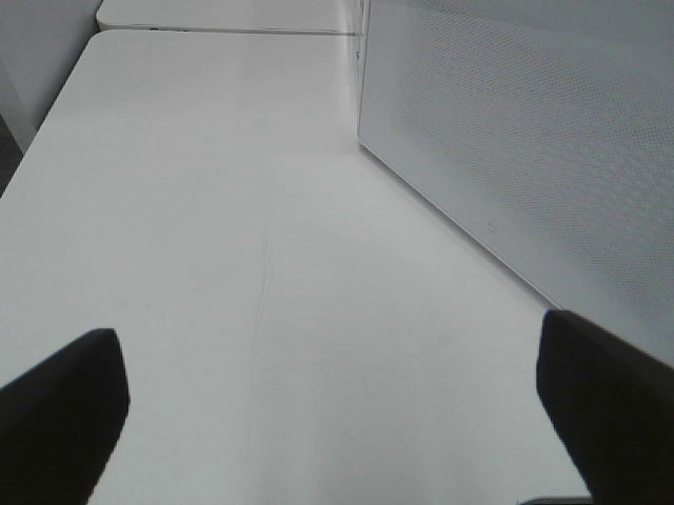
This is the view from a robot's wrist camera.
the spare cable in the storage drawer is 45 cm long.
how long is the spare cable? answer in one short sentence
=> the spare cable is 45 cm long.
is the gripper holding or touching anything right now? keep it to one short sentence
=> no, the gripper doesn't seem to be holding or touching anything.
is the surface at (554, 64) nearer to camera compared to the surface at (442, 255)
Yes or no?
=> Yes
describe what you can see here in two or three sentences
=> a mostly empty white tabletop fills the view, with some faint scratches on it. a pale grey panel with a pattern of small holes stands along the right side, and dark gripper fingers poke in at the lower left and lower right.
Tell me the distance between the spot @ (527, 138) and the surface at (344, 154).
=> Approx. 23 centimeters
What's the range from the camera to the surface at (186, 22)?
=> Approx. 72 centimeters
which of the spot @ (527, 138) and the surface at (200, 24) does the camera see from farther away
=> The surface at (200, 24)
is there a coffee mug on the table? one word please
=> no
